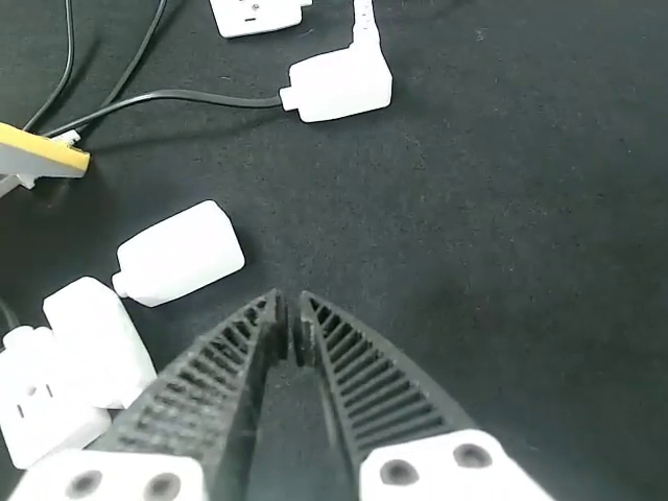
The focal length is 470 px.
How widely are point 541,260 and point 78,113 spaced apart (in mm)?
251

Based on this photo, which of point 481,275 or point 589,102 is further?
point 589,102

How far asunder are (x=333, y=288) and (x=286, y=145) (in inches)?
3.24

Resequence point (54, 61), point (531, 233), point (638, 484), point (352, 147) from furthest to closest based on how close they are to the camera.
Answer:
point (54, 61) → point (352, 147) → point (531, 233) → point (638, 484)

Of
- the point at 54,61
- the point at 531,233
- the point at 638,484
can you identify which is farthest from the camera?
the point at 54,61

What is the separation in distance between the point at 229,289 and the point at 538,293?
0.133m

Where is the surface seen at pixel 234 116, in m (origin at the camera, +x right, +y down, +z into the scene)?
(-0.050, -0.068, 0.255)

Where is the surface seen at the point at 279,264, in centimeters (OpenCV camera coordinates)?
(-2.2, 1.0, 21.5)

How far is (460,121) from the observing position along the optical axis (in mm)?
242

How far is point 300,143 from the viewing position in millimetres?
244

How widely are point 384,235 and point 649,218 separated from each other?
117 millimetres

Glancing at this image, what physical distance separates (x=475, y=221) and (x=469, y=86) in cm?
8.2

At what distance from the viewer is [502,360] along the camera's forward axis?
0.189m

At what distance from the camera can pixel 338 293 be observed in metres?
0.206

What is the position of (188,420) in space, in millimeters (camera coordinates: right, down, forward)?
(-25, 32, 86)

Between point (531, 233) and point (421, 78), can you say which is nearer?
point (531, 233)

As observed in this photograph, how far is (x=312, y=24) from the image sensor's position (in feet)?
0.922

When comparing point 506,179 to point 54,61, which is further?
point 54,61

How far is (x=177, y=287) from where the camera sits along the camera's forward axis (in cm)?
20.1

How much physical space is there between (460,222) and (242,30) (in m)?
0.168

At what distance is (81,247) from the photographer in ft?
0.743

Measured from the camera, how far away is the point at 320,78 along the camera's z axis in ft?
0.777

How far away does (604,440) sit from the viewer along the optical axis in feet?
0.570
